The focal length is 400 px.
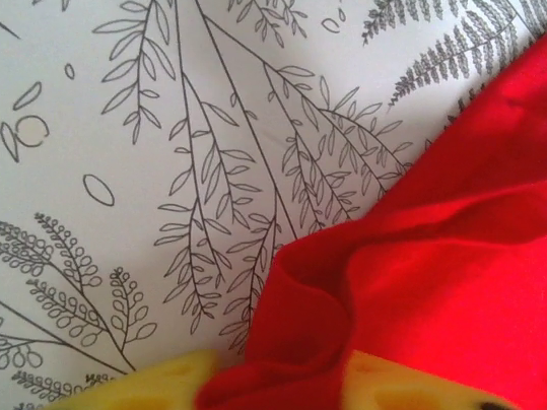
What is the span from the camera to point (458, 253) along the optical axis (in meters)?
0.109

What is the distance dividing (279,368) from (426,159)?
0.231ft

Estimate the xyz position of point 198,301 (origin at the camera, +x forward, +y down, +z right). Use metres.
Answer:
(0.090, 0.022, -0.017)

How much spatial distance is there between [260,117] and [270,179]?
0.015 metres

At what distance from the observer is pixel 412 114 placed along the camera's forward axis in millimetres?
112

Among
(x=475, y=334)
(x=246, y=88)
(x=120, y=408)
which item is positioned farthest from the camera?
(x=475, y=334)

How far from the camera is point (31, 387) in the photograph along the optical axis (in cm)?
7.7

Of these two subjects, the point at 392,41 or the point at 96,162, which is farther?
the point at 392,41

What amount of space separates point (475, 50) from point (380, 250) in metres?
0.070

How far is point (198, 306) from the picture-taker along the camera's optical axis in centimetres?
9.0

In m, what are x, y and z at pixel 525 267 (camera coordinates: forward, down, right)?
(0.118, 0.019, 0.075)

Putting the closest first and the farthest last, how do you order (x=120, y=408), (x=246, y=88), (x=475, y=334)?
(x=120, y=408)
(x=246, y=88)
(x=475, y=334)

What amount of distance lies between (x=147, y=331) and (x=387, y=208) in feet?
0.221

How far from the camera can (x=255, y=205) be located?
0.311 ft

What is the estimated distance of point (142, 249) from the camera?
0.279ft

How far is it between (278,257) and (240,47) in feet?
0.164

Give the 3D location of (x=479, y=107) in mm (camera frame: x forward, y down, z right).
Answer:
(117, -29, 60)

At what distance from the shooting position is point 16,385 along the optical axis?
3.00 inches

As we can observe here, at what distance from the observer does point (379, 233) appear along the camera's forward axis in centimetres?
9.9

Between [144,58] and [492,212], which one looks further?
[492,212]

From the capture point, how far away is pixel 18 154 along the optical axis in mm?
75

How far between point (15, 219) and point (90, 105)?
0.089 feet
